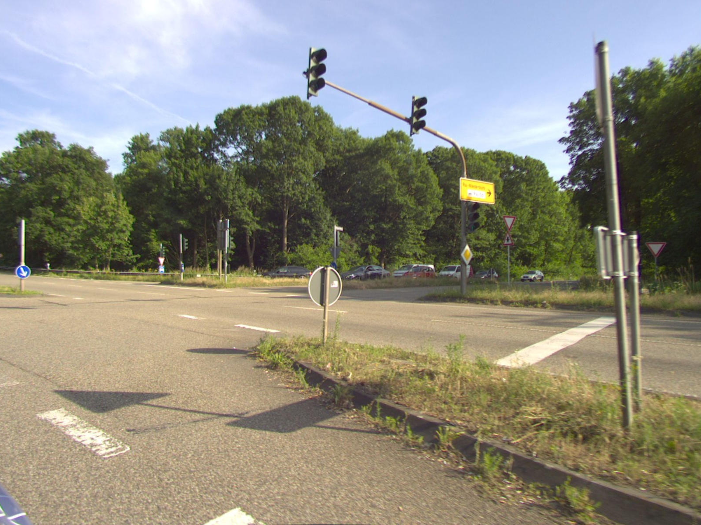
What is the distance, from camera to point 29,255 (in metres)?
67.4

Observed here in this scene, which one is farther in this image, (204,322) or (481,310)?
(481,310)

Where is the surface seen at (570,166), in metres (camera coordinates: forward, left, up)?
(38.08, -18.63, 7.91)

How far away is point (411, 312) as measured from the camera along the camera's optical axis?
1265 centimetres

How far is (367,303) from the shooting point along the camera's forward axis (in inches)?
607

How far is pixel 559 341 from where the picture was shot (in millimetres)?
7912

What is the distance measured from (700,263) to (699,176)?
4.58 m

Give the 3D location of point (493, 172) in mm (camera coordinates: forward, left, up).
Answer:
(69738, -22360, 13719)

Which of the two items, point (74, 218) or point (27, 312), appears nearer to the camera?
point (27, 312)

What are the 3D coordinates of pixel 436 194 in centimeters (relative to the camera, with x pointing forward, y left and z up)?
(6448, -1247, 971)

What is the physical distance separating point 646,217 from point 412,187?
1572 inches

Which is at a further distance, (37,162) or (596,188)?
(37,162)

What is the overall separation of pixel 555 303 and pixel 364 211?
4738cm

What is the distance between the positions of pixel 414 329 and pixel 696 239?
23360 millimetres

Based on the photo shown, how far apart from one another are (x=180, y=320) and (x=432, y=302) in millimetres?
8697

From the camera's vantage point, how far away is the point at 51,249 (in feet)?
217

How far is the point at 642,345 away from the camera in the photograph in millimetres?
7492

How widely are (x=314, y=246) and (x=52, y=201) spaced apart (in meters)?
34.5

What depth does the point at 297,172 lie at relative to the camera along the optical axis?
6116 cm

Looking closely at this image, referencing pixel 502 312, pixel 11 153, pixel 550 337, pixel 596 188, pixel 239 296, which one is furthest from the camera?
pixel 11 153

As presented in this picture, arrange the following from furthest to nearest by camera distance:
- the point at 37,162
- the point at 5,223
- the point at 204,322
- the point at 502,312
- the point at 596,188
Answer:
the point at 5,223
the point at 37,162
the point at 596,188
the point at 502,312
the point at 204,322

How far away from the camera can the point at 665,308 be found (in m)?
12.2

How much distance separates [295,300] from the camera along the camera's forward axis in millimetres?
17264
